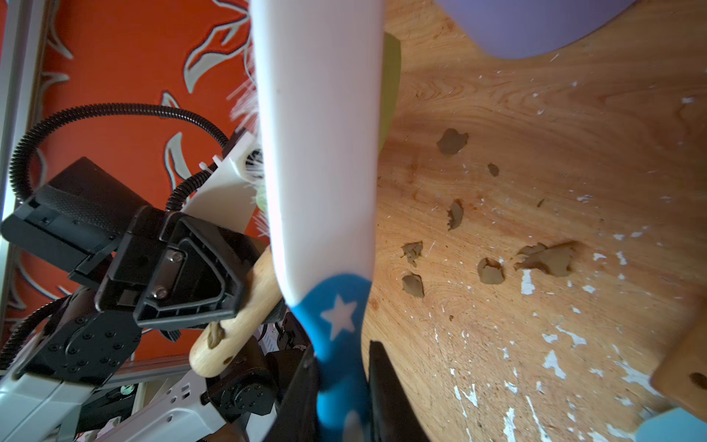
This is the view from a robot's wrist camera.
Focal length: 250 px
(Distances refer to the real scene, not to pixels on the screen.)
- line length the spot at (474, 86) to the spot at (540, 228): 16 centimeters
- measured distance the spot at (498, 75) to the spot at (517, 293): 20 centimeters
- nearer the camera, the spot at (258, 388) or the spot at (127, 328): The spot at (127, 328)
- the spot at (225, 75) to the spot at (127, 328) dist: 44 centimeters
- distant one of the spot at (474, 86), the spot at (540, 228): The spot at (474, 86)
